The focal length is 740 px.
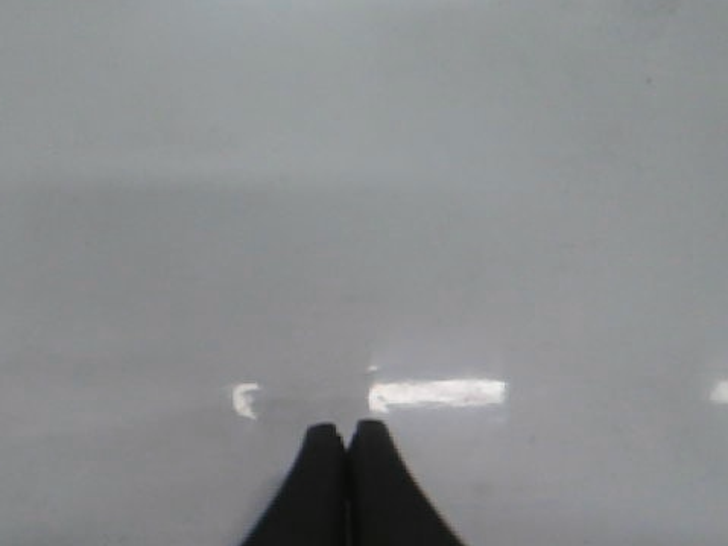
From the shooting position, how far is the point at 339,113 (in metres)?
0.157

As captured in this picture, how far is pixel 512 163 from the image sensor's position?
0.158m

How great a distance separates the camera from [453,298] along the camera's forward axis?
15.7cm

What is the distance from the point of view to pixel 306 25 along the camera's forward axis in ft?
0.513

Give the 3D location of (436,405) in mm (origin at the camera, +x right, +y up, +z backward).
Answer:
(15, -27, -154)

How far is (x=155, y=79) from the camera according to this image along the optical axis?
154 millimetres

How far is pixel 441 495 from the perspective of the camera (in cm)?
15.1

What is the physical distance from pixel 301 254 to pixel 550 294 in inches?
2.09

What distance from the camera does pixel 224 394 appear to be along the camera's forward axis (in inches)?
6.01

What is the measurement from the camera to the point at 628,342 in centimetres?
15.8

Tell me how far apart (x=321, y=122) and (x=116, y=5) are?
4.8 cm

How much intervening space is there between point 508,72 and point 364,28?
1.25 inches

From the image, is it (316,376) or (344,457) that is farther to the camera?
(316,376)

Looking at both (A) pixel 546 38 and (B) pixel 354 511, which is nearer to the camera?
(B) pixel 354 511

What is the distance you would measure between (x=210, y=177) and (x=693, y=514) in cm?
12.0

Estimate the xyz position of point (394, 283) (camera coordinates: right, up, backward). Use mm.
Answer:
(6, -2, -156)

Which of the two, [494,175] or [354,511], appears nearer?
[354,511]

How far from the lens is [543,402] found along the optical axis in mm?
155

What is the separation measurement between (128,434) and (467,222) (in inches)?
3.24

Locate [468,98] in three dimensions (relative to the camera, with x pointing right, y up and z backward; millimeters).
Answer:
(22, 37, -158)
